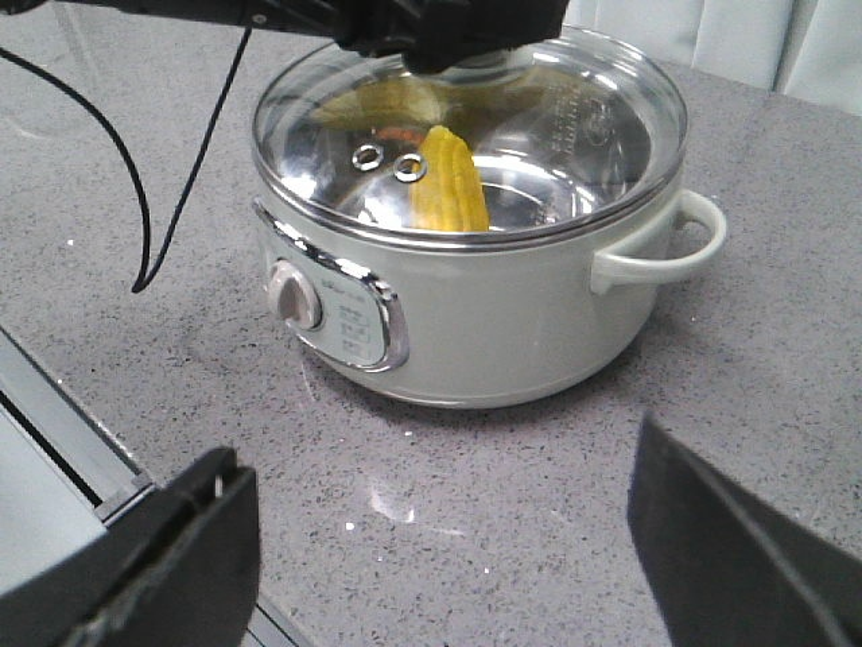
(1) Is the pixel column number of the round metallic knob higher than that of the image's centre column?
Solution: no
(2) Suppose the corn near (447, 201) is rotated so it points at the round metallic knob. Does it then point left or right in the camera's view?
Solution: left
